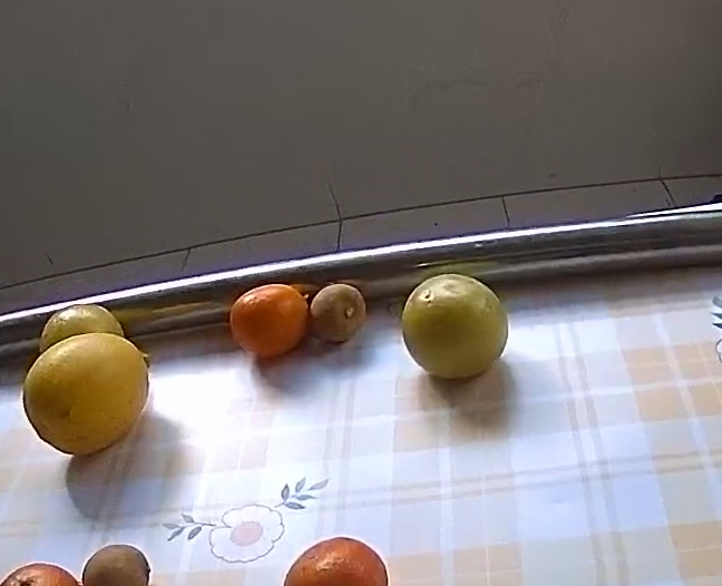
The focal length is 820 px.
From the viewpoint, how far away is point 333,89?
1410 mm

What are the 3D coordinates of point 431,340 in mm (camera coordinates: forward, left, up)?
(363, -31, -20)

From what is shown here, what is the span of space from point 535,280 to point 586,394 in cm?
8.8

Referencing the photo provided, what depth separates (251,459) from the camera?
36.0 cm

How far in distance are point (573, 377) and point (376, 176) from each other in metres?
1.168

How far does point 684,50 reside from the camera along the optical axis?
1316 mm

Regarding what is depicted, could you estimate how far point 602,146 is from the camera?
143.8cm

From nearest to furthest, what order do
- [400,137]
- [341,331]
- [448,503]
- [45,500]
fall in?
[448,503]
[45,500]
[341,331]
[400,137]

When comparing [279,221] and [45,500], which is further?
[279,221]

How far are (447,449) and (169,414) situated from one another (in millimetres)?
143

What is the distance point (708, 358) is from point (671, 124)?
1165 mm

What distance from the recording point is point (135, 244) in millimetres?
1599

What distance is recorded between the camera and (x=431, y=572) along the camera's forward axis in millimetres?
290

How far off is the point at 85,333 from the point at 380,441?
167 millimetres

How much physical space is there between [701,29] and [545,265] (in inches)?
43.18

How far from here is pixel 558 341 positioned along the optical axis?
1.255 feet

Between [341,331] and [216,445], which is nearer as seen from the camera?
[216,445]

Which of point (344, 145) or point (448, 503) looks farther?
point (344, 145)

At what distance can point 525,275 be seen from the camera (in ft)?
1.378

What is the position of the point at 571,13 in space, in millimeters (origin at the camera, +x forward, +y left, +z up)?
(1307, -346, 474)

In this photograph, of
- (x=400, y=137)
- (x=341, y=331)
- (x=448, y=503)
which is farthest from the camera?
(x=400, y=137)

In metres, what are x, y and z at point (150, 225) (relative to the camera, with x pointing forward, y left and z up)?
(1.573, 0.401, 0.138)

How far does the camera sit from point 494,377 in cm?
37.3
